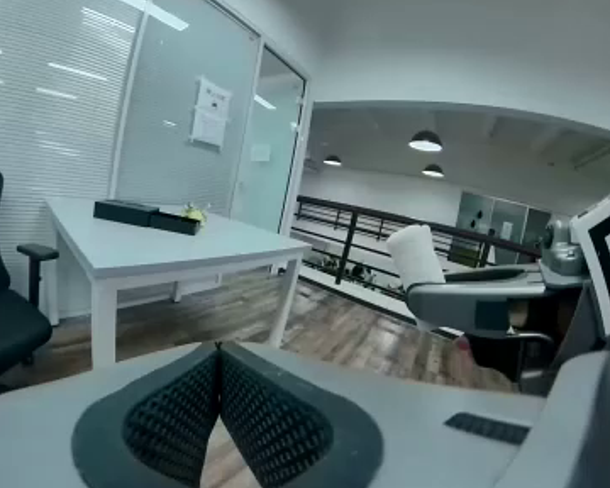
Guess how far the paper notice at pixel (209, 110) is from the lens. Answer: 175cm.
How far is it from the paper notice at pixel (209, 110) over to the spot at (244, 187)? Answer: 86cm.
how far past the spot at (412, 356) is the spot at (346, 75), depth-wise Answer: 94cm.
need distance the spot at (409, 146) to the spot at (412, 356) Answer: 344cm.
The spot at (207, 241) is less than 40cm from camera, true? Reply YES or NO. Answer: NO.
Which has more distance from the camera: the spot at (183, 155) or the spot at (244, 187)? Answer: The spot at (244, 187).
